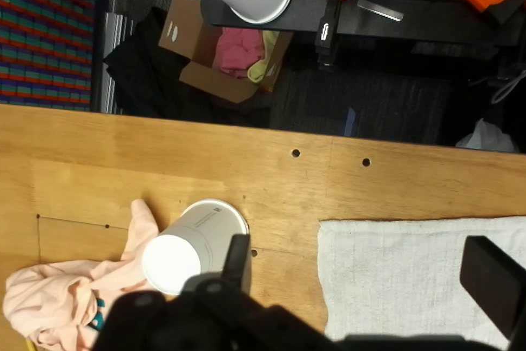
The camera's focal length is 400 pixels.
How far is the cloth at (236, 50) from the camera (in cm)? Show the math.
Physical span ≈ 14.8 cm
Endpoints: (216, 47), (263, 56)
Span in pixels = √((263 − 216)² + (56 − 47)²) = 48 px
Distance = focal length × physical span / span in pixels = 400 × 14.8 / 48 = 123.3 cm
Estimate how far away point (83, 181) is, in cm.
52.8
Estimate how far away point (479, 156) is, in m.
0.426
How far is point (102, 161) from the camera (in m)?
0.518
